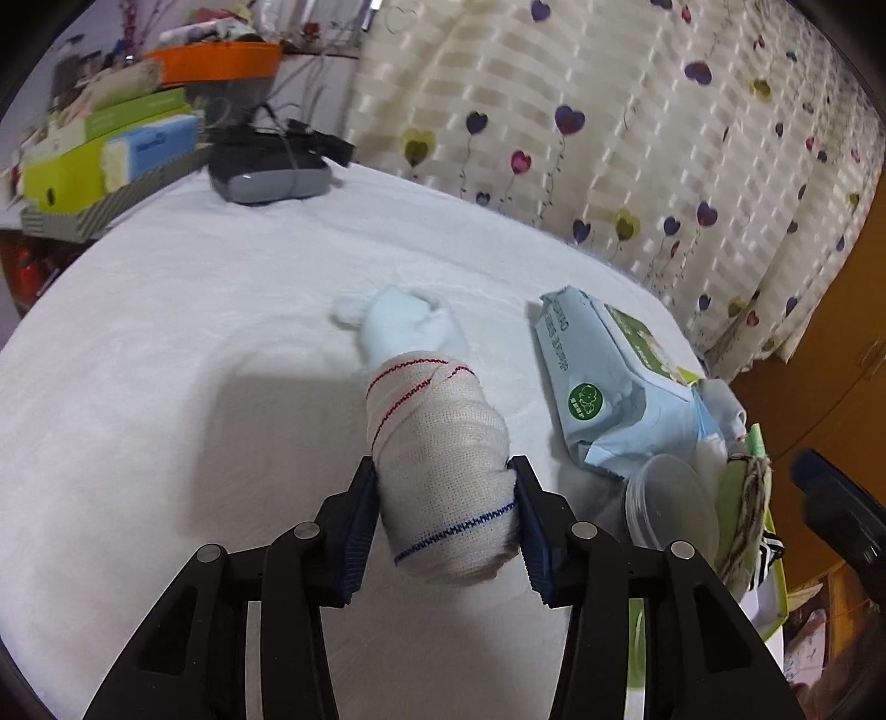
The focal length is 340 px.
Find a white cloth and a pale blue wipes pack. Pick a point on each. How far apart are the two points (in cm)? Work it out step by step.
White cloth: pixel (435, 436), depth ≈ 10.0 cm
Pale blue wipes pack: pixel (626, 406), depth ≈ 17.5 cm
Offset across the image ≈ 10.7 cm
Depth offset = 17.5 − 10.0 = 7.5 cm
Distance = √(offset across the image² + depth offset²) = √(10.7² + 7.5²) = 13.1 cm
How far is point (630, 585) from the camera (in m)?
0.061
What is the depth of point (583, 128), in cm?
48.1
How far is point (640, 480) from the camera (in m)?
0.135
